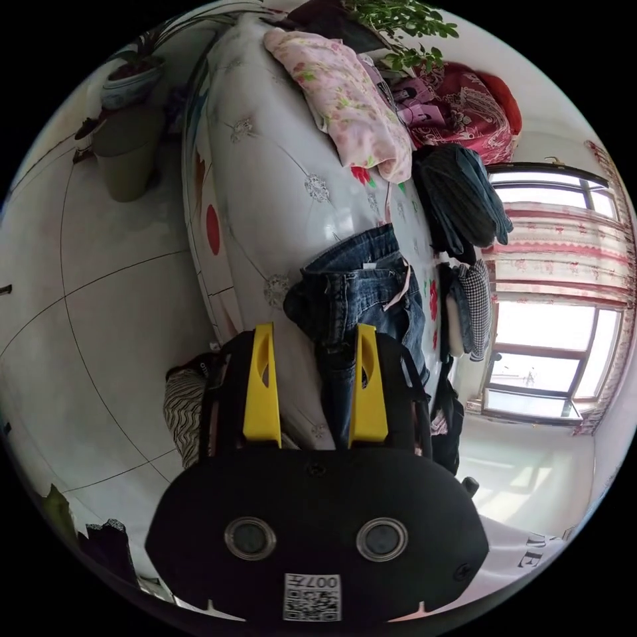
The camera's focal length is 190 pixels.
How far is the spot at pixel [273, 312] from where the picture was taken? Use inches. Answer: 8.3in, roughly.
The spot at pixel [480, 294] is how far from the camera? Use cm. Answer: I'd estimate 64.1cm.
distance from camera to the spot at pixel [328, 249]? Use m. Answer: Maybe 0.214m.
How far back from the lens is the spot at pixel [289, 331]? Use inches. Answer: It's roughly 8.3in from the lens.
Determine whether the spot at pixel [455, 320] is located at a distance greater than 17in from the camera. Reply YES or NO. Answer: YES
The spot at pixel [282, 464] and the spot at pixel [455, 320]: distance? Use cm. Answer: I'd say 100.4cm.
